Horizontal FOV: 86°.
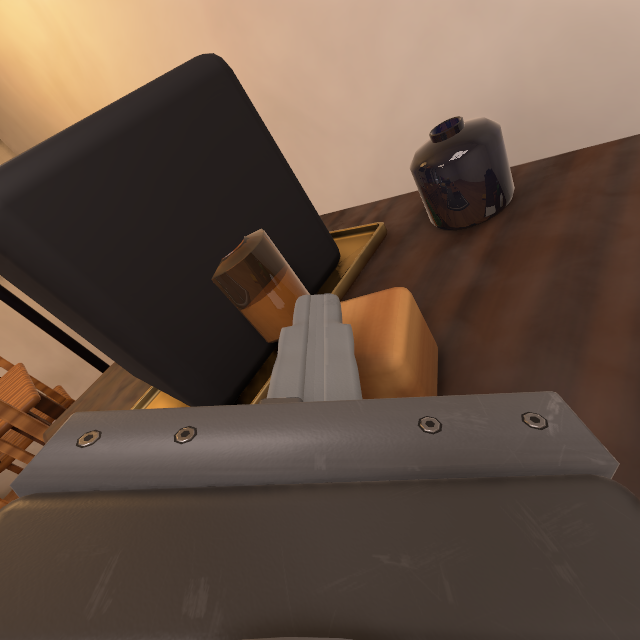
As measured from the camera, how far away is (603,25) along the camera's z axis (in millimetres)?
551

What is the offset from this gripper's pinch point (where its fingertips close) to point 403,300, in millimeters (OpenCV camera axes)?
(46, -7, 21)

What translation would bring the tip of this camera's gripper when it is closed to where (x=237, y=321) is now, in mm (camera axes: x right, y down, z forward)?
(-68, 5, 118)

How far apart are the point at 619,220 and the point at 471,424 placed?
240 millimetres

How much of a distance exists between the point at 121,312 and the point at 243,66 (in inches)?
39.75

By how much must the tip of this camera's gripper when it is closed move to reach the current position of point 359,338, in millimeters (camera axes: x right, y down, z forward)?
(21, 13, 13)

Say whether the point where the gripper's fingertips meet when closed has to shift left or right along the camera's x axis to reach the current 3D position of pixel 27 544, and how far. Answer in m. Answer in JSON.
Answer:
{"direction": "left", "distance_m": 0.045}

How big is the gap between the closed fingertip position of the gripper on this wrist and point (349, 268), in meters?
0.177

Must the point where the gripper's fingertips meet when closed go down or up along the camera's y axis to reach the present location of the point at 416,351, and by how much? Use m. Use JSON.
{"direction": "down", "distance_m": 0.020}

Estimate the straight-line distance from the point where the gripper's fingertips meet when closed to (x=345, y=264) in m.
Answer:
0.210

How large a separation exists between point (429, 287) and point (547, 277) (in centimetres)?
8.0

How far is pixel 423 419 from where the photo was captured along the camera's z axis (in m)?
0.070

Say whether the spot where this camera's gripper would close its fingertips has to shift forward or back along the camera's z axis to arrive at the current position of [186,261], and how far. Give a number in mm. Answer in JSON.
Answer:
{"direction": "forward", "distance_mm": 86}

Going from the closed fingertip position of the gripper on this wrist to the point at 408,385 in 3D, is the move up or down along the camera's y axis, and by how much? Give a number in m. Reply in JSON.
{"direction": "down", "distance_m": 0.035}

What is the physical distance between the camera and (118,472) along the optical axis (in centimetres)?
6.4

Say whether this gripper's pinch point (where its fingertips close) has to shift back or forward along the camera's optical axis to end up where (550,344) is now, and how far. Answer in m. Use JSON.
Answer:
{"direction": "forward", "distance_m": 0.022}

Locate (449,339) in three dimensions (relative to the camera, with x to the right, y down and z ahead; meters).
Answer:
(0.085, 0.013, 0.225)

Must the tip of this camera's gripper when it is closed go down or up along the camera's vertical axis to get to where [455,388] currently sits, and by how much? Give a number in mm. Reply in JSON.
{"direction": "down", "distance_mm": 43}

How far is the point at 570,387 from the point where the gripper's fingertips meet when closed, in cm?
12.7

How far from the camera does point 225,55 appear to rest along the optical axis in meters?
0.951
